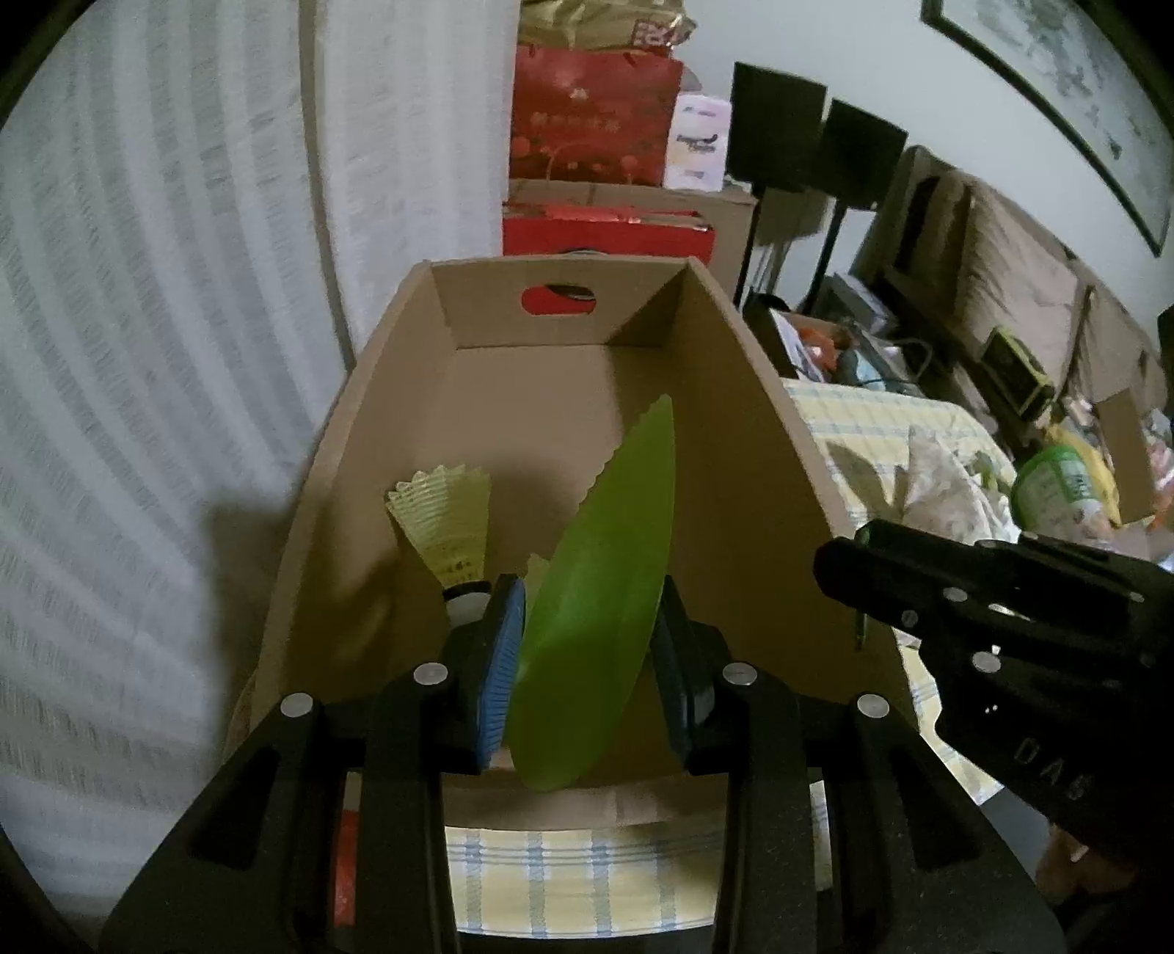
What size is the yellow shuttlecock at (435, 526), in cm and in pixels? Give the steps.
Physical size ≈ 5.6 cm
Opposite edges: (433, 574), (439, 466)
Size in pixels = √((439 − 433)² + (574 − 466)²) = 108 px
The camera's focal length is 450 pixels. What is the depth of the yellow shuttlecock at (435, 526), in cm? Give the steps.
Depth = focal length × physical size ÷ size in pixels = 450 × 5.6 ÷ 108 = 23.3 cm
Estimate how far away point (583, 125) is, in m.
0.482
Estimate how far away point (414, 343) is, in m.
0.297
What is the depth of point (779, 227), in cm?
93.3
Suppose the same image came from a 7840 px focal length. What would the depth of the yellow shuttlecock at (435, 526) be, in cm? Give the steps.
Depth = focal length × physical size ÷ size in pixels = 7840 × 5.6 ÷ 108 = 406.5 cm
